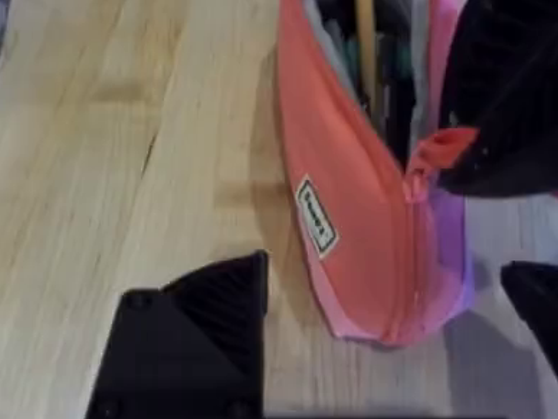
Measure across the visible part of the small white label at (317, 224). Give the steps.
Real size ≈ 3.6 cm
Opposite edges: (299, 186), (330, 250)
Apparent size = √((330 − 299)² + (250 − 186)²) = 71 px
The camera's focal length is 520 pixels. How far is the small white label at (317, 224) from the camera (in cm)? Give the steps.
Distance from the camera = focal length × real size / apparent size = 520 × 3.6 / 71 = 26.4 cm
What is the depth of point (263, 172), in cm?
31.2
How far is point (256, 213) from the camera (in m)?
0.301
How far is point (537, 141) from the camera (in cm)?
14.6
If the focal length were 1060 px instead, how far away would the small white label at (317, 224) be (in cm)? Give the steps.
Distance from the camera = focal length × real size / apparent size = 1060 × 3.6 / 71 = 53.7 cm
